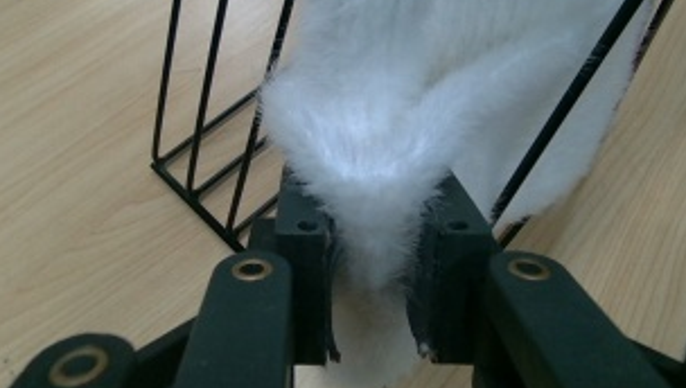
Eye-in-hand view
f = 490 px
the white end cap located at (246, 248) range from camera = not in frame
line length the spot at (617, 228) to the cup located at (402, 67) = not in view
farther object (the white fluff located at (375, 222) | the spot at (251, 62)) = the spot at (251, 62)
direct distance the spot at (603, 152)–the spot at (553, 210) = 5 centimeters
